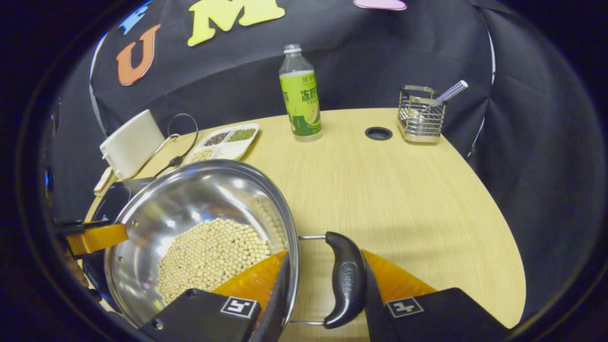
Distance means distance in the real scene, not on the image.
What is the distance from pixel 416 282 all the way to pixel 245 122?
54.5 centimetres

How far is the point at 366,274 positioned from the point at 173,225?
269mm

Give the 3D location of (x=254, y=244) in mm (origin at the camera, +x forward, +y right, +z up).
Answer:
(195, -57, -93)

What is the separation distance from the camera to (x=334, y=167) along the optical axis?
11.37 inches

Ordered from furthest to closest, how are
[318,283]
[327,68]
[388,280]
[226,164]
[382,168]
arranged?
[327,68] → [382,168] → [226,164] → [318,283] → [388,280]

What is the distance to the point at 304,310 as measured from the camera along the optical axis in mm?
130

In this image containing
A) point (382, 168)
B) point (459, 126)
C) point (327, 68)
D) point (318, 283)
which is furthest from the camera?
point (459, 126)

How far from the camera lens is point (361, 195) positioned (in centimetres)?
23.4

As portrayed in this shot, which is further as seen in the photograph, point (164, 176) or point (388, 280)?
point (164, 176)

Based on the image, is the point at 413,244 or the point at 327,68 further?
the point at 327,68

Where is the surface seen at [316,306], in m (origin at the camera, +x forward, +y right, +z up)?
(0.132, 0.008, -0.141)

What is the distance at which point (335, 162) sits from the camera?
0.978ft

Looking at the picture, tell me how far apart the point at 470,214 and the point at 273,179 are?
0.947 feet

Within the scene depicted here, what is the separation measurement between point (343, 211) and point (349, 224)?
0.021 meters

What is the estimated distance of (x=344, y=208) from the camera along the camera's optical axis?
22.2 centimetres

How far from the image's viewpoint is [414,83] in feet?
1.621

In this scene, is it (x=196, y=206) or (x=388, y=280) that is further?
(x=196, y=206)

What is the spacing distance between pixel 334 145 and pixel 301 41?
1.343 feet

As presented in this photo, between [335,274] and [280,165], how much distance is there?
0.242 m

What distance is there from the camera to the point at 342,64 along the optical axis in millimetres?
487

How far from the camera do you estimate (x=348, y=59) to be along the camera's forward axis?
1.554 ft

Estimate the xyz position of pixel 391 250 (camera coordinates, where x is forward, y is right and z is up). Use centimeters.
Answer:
(16.3, 8.8, -9.2)

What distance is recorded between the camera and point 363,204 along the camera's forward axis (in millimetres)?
222
